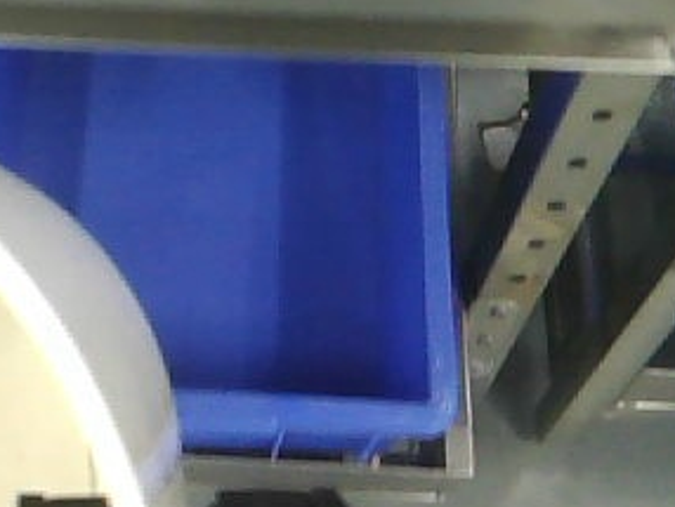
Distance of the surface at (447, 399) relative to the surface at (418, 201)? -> Looks like 14.2 centimeters.
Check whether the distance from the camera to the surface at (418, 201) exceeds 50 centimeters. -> yep
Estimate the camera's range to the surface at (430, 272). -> About 83.4 centimeters from the camera.
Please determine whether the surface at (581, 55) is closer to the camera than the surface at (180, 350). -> yep
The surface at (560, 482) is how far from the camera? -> 124.7 centimeters from the camera.
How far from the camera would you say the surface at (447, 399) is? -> About 81.4 centimeters.
